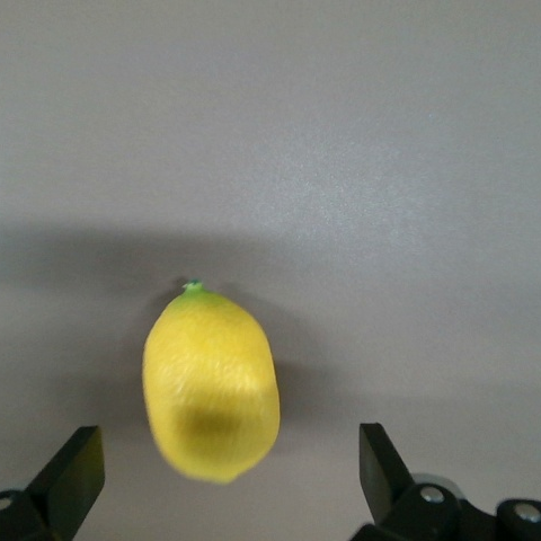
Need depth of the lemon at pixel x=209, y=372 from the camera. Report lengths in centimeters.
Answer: 18.2 cm
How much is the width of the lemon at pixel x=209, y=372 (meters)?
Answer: 0.058 m
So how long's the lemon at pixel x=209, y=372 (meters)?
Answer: 0.094 m
